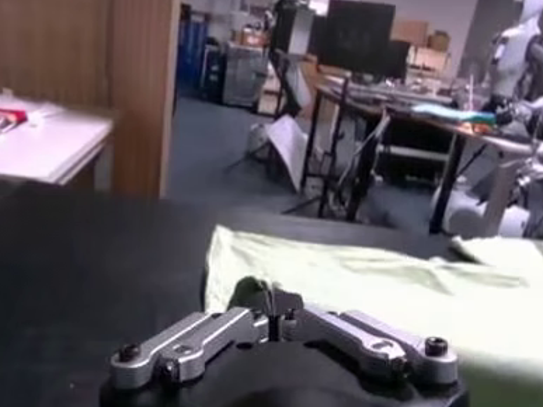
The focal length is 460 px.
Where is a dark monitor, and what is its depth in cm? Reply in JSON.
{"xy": [359, 20], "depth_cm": 215.2}
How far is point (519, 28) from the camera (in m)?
2.578
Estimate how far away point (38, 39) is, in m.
1.278
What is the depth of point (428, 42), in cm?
670.8
